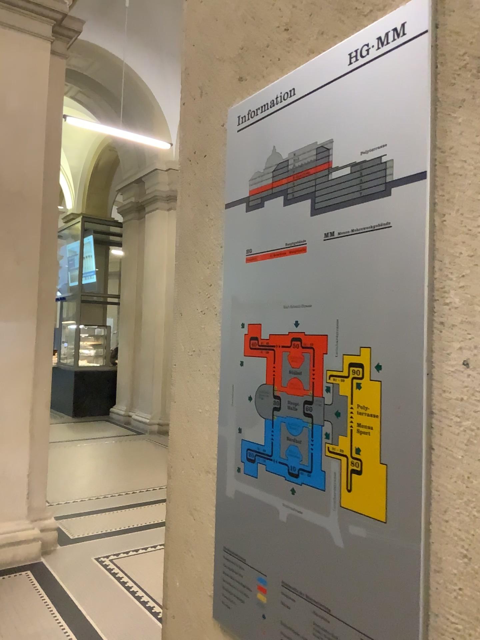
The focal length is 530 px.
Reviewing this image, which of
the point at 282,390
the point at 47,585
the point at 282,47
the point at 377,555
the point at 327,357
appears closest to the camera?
the point at 377,555

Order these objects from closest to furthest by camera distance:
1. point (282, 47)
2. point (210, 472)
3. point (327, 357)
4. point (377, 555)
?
1. point (377, 555)
2. point (327, 357)
3. point (282, 47)
4. point (210, 472)

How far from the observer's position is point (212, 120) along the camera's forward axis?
3.37 ft

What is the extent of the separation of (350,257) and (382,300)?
0.08m

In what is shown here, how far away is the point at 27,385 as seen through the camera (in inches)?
156

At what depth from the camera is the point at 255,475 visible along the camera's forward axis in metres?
0.85

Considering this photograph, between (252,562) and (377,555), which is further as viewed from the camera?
(252,562)

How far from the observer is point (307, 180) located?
78 cm

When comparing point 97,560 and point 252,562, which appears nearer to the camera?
point 252,562

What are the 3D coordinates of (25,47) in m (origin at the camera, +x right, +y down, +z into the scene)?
(-1.62, -2.01, 4.03)

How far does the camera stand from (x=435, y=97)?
2.05 feet

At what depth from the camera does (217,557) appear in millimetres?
926

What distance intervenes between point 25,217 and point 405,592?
12.9ft

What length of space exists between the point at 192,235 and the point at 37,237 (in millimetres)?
3279

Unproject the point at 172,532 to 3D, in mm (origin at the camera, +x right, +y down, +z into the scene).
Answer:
(-134, 444, 1079)

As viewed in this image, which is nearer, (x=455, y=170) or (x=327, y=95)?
(x=455, y=170)

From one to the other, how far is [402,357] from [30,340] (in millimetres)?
3771

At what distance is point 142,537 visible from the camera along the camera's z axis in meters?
4.29

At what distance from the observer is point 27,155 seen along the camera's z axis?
13.1 ft

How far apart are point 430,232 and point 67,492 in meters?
4.83

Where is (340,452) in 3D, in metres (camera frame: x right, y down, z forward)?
(0.13, 0.18, 0.70)

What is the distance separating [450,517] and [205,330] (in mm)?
556

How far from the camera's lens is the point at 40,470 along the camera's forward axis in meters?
4.09
